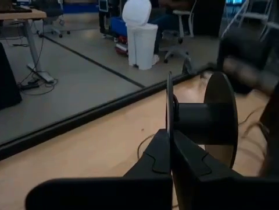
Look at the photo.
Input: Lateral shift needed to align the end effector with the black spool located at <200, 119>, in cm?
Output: 2.2 cm to the right
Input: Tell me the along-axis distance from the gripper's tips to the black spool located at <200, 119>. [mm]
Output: about 24 mm
